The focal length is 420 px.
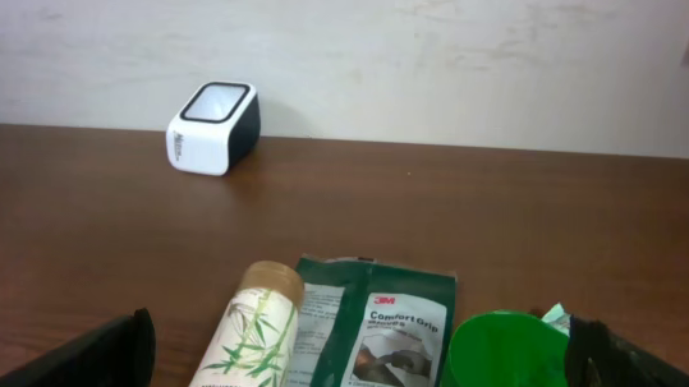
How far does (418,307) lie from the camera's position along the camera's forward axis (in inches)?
12.55

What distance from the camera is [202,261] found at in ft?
1.27

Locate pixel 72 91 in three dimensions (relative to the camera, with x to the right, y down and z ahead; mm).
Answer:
(-435, -164, 661)

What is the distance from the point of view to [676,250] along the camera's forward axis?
1.286 ft

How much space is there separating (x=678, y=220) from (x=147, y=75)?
715 mm

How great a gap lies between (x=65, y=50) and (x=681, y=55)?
2.806ft

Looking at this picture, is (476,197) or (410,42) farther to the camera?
(410,42)

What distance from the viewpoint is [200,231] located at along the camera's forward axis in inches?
16.91

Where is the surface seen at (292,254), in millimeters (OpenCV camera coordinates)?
(-50, 58, 396)

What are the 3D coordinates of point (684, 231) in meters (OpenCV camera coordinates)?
(0.350, 0.039, 0.419)

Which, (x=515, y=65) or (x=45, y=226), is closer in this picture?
(x=45, y=226)

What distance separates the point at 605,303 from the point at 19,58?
2.752 feet

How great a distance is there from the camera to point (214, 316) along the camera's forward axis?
0.33 metres

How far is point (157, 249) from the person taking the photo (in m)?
0.40

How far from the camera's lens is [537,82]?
551 mm

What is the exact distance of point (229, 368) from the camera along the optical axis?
23.5 centimetres

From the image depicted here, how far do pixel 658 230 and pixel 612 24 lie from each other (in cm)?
26.0

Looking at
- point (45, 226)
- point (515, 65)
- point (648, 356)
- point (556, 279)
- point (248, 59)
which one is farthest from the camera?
point (248, 59)

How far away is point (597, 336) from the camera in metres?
0.08

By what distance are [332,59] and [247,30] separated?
12.5 centimetres

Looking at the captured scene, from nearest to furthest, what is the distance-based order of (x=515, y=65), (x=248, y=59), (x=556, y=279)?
(x=556, y=279), (x=515, y=65), (x=248, y=59)

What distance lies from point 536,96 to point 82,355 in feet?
1.96

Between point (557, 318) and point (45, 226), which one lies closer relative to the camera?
point (557, 318)
